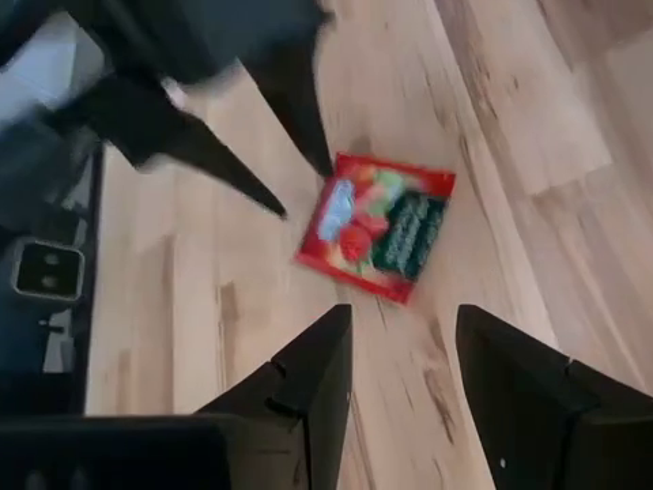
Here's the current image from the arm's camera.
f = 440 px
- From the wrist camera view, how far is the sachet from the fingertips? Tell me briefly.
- 11.2 cm, roughly.
